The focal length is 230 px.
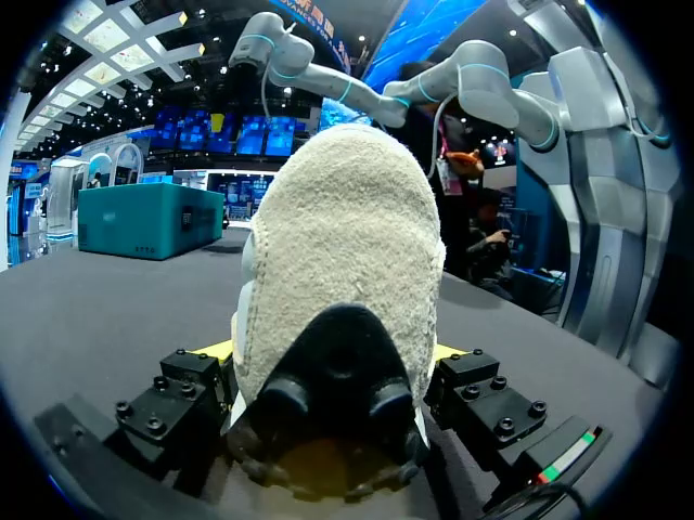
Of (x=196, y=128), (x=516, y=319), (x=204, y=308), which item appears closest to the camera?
(x=204, y=308)

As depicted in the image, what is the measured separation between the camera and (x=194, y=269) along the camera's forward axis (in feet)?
1.014

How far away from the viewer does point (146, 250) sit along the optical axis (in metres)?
0.306

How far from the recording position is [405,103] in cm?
57.2

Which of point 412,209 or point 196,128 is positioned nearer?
point 412,209

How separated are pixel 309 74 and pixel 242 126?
5549mm

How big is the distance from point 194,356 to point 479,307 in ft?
1.109

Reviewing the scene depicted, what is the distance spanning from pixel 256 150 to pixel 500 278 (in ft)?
18.104

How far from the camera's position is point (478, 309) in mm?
274

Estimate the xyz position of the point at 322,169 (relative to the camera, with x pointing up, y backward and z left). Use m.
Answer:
(0.028, -0.067, 0.005)

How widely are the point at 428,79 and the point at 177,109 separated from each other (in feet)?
22.516

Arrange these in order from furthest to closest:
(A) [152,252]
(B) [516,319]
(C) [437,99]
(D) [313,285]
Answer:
(C) [437,99]
(A) [152,252]
(B) [516,319]
(D) [313,285]

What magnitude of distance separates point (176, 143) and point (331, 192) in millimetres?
6763

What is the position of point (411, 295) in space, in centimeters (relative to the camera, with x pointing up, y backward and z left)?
(-1.1, -6.7, -2.2)

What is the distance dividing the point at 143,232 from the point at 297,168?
1.347 feet

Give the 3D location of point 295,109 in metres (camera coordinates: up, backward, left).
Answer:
(3.771, -4.817, 1.127)

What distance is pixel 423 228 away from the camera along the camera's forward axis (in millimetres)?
71

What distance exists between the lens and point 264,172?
5065 mm

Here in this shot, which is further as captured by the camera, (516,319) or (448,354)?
(516,319)

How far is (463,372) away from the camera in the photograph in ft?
0.212

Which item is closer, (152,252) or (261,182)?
(152,252)

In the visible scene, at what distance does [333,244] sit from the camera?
0.064 meters

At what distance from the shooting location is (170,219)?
13.20 inches
